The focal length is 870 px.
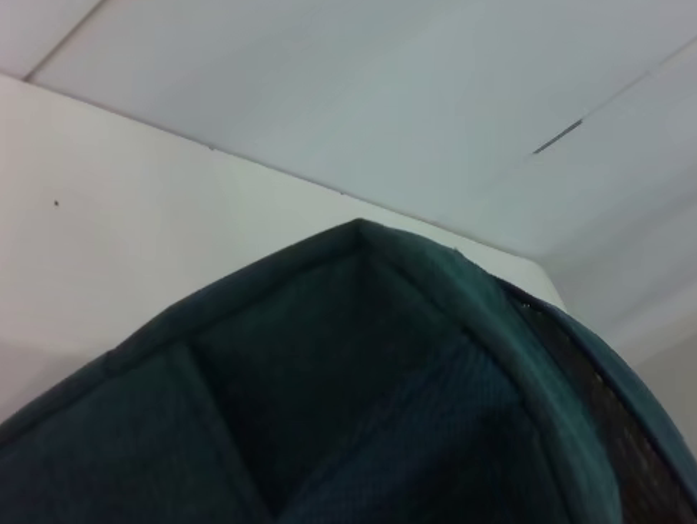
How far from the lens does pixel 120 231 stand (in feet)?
1.323

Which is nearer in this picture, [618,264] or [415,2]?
[415,2]

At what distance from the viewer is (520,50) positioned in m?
0.530

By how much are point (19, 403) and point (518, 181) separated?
478 mm

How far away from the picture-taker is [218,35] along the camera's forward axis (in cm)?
41.8

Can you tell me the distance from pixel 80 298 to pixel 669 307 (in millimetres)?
1160

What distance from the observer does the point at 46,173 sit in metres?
0.384

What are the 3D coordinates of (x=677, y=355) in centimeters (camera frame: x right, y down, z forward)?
(63.3, 18.0, 167.6)

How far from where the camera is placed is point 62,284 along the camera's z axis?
0.357 meters

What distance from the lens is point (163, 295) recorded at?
404 mm

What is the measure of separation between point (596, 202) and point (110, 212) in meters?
0.532

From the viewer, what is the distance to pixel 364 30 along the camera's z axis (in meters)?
0.455

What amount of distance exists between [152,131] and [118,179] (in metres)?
0.053

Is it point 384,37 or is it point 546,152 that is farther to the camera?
point 546,152

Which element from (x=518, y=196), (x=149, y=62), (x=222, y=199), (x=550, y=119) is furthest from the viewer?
(x=518, y=196)

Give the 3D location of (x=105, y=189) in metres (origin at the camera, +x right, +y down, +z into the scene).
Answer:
(-0.113, -0.034, 0.410)

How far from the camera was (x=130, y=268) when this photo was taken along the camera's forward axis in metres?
0.396

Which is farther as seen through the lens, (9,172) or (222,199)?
(222,199)

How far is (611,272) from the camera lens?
1.048 meters

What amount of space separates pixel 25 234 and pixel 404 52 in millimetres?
232

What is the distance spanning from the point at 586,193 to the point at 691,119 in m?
0.110

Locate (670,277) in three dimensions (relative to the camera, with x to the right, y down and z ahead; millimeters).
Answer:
(436, 20, 1176)

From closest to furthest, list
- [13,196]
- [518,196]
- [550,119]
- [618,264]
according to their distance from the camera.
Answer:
[13,196] < [550,119] < [518,196] < [618,264]
